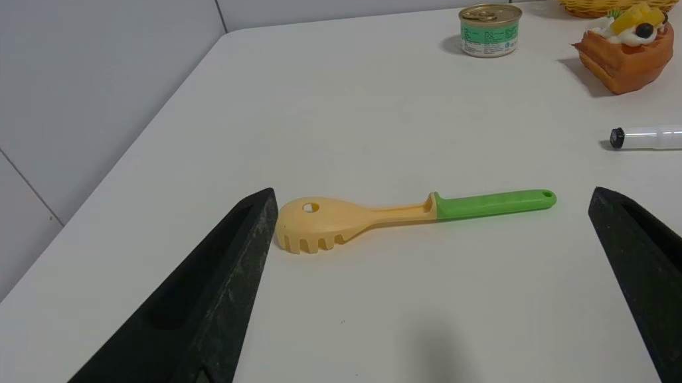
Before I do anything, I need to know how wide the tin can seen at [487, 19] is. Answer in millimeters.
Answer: approximately 59 millimeters
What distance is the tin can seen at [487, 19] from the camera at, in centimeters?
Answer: approximately 45.2 centimeters
